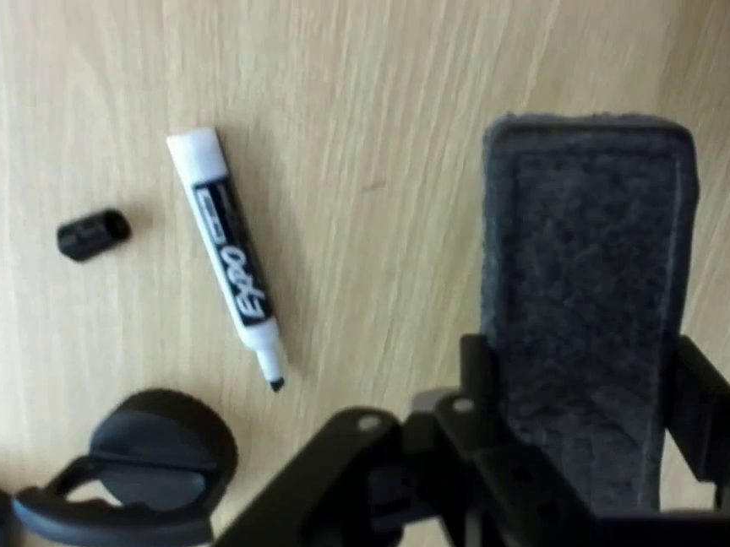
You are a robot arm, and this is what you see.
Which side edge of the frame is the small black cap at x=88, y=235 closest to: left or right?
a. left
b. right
a.

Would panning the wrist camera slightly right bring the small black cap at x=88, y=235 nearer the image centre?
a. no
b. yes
a.

